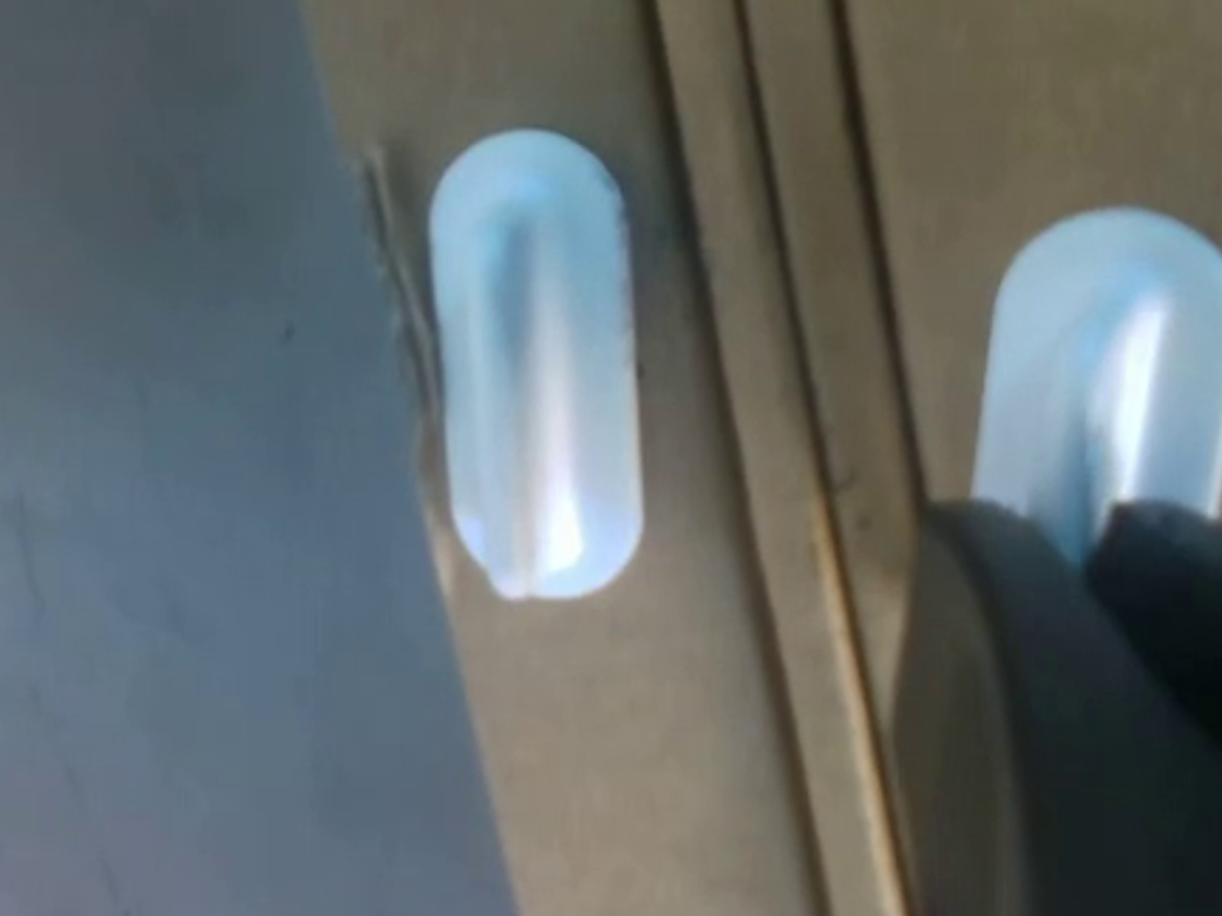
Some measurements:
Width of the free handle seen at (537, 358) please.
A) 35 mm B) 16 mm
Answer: B
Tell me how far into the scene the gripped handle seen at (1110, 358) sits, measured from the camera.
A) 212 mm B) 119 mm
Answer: B
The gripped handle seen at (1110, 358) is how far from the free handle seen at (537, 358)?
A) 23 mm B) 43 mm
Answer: B
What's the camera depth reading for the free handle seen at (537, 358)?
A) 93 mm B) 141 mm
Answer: B
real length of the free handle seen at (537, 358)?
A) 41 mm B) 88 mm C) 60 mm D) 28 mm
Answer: A
